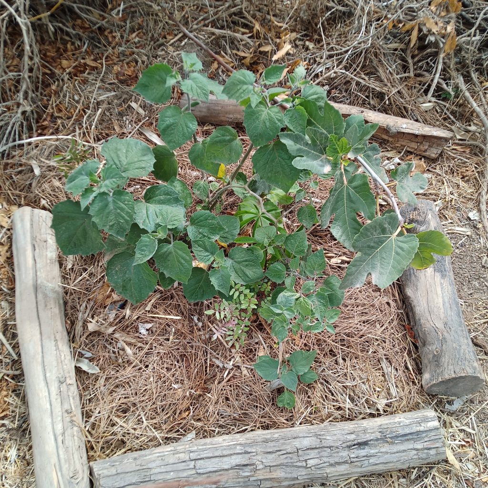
Can you tell how far the spot at pixel 483,82 is from the camera? A rough figure will do. Don't use digits.
six feet

Can you tell how far the green stem at 230,180 is from the camera? A rough figure will do. Don't use digits.
four feet

Can you tell how far the log with bark at 386,128 is from the camera? A rough figure will do. Don't use digits.
five feet

Can you tell how far the spot at pixel 397,127 is from the camera? A rough figure will do. Don't use digits.
five feet

Can you tell how far the fuzzy green leaf at 380,253 is from the camera? A rough figure will do. Don't use digits.
three feet

Can you tell how far the bare stick at 199,43 is from the camera? A rough figure will do. Don't use digits.
four feet

How far from the camera would you say the spot at pixel 20,350 is? A rough figure will do. Don't use digits.
four feet

Estimate the distance from the camera to the spot at pixel 87,356. A rough figure will do. Don't use digits.
four feet

